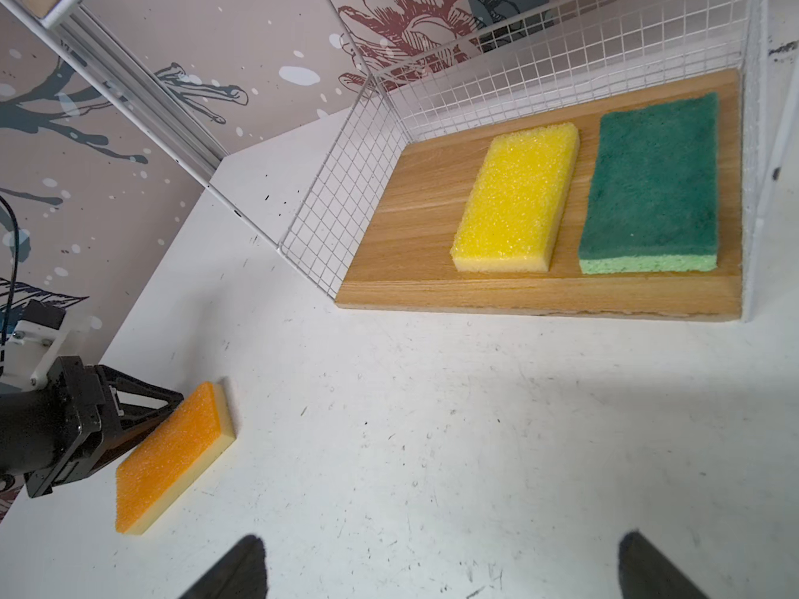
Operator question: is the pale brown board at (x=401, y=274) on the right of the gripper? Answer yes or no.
no
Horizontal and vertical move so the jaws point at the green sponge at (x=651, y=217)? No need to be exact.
right by 120 millimetres and up by 36 millimetres
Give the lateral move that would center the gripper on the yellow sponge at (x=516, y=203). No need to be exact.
right by 56 millimetres
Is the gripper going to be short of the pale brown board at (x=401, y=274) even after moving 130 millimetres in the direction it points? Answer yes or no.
yes
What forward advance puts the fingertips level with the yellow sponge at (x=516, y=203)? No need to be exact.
223 millimetres
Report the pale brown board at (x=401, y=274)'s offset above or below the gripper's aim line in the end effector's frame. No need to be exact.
down by 27 millimetres
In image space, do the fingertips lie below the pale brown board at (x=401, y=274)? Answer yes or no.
yes
